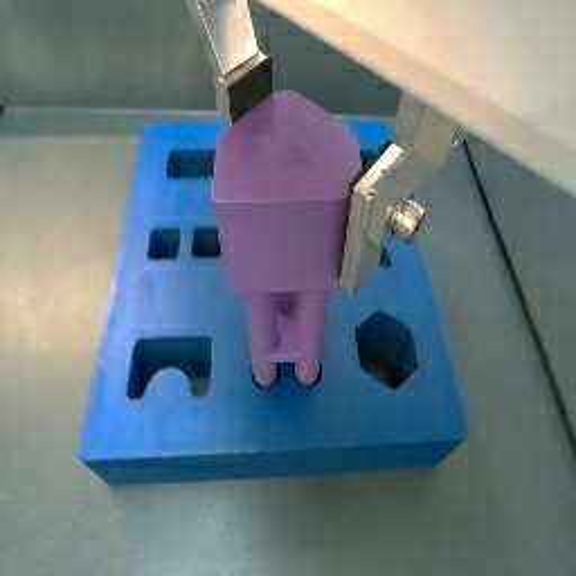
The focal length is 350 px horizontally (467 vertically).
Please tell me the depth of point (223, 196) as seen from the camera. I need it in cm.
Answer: 12.7
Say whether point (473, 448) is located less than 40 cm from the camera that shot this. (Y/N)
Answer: Y
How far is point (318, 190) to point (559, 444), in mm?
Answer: 258
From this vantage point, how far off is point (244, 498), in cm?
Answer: 23.2
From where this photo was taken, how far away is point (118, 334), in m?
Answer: 0.226
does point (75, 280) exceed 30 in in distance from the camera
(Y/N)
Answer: N
